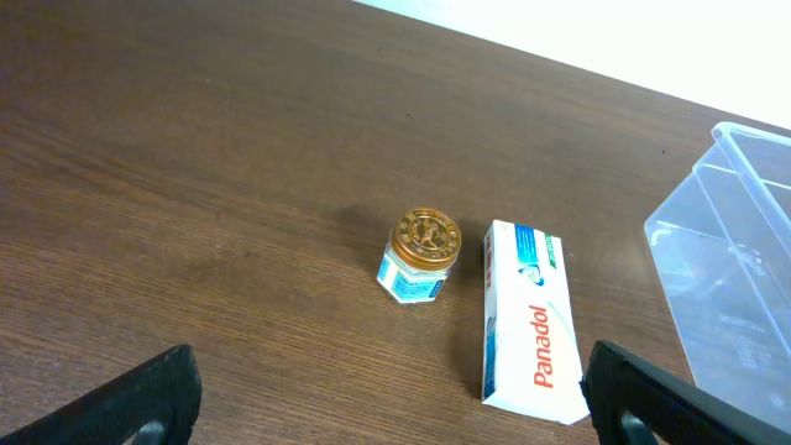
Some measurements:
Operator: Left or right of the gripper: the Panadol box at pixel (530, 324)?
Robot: Horizontally, the Panadol box at pixel (530, 324) is offset from the gripper to the right.
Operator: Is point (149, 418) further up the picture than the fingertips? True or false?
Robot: False.
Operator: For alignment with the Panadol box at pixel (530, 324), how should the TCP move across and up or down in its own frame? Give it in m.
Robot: To line the gripper up with the Panadol box at pixel (530, 324) in its own frame, it should move 0.077 metres right and 0.080 metres down.
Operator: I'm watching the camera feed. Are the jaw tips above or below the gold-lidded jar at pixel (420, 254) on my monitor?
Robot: The jaw tips appear below the gold-lidded jar at pixel (420, 254) in the image.
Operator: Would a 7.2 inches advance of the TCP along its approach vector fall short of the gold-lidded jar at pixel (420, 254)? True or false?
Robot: False
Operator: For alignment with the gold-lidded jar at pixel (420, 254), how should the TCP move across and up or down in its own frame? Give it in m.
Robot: To center the gold-lidded jar at pixel (420, 254) on the tool axis, the gripper moves 0.013 metres right and 0.039 metres down.
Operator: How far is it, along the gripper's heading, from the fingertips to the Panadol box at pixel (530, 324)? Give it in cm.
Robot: The fingertips would draw even with the Panadol box at pixel (530, 324) after a forward move of 10.9 centimetres.
